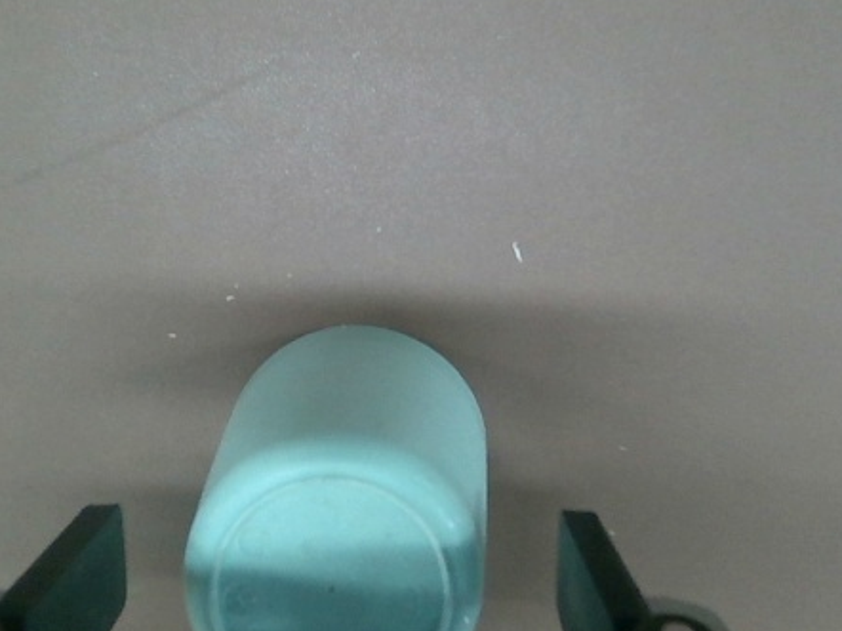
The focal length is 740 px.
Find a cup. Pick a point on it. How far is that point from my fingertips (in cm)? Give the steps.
Where the fingertips would meet: pixel (348, 528), depth: about 16.4 cm
Cup: pixel (336, 551), depth: about 12.9 cm
Forward = object depth - fingertip depth = 12.9 - 16.4 = -3.5 cm
Right of the fingertips: about 0.0 cm
Down from the fingertips: about -0.9 cm
Straight-line distance = sqrt(forward^2 + right^2 + down^2) = sqrt((-3.5)^2 + 0.0^2 + (-0.9)^2) = 3.6 cm
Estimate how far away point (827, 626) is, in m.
0.219
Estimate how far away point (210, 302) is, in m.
0.213
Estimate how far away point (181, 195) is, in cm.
21.2
